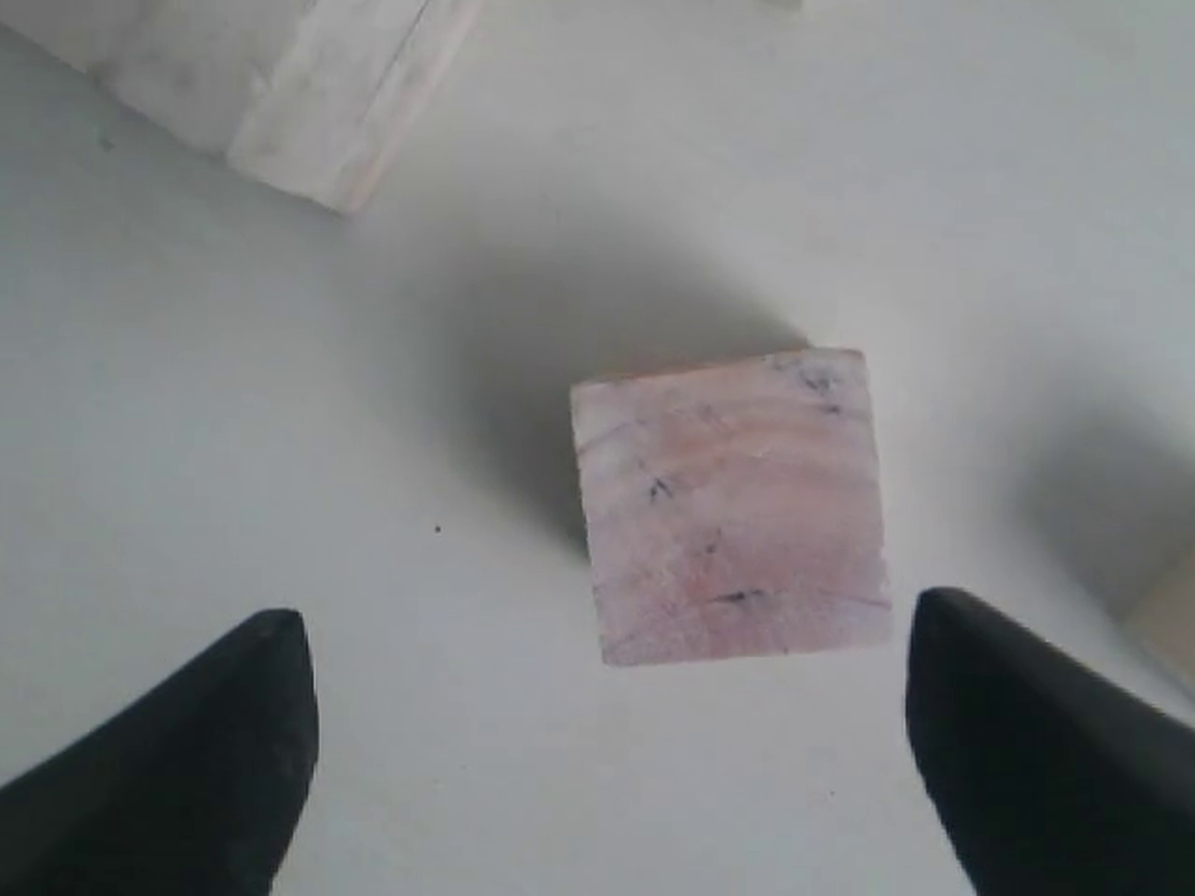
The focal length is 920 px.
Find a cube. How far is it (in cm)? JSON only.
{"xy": [732, 475], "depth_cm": 18.1}
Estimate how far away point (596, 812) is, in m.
0.261
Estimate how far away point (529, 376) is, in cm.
25.5
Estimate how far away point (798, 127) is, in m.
0.245
